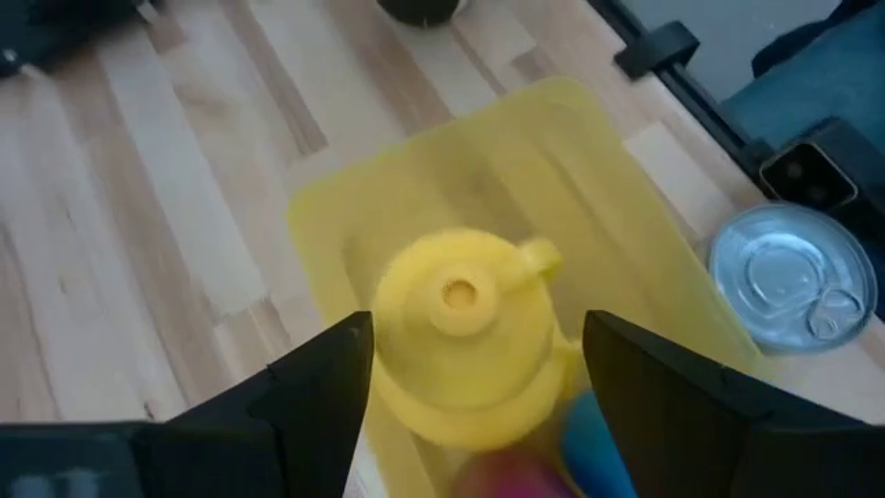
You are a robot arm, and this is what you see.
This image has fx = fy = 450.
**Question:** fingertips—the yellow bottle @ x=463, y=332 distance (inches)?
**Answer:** Something like 0.2 inches.

